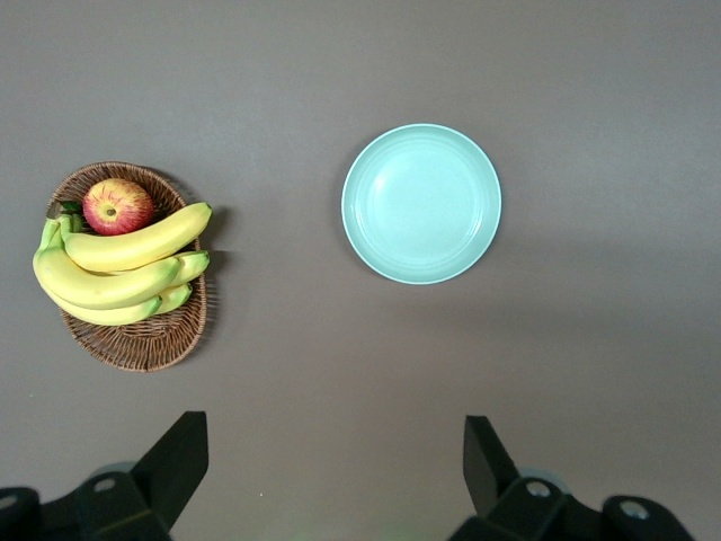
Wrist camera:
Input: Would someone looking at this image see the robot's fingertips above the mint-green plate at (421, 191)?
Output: No.
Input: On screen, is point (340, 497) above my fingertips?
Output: No.
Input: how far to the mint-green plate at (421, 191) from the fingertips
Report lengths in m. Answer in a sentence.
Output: It measures 0.438 m.
